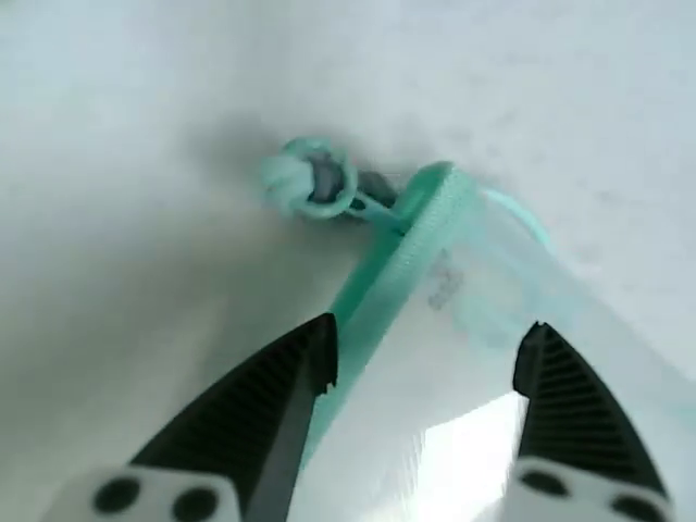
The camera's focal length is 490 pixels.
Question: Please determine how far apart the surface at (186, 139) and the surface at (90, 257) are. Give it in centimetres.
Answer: The distance is about 4.1 centimetres.

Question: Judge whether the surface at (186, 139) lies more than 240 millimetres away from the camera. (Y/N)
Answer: N

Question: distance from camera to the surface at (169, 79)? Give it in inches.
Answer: Maybe 5.6 inches.

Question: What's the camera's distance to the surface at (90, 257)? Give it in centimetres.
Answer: It's roughly 12.7 centimetres from the lens.

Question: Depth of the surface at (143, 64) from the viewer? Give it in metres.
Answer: Maybe 0.139 metres.

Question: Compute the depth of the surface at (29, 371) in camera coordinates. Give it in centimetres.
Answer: The camera is 11.8 centimetres from the surface at (29, 371).

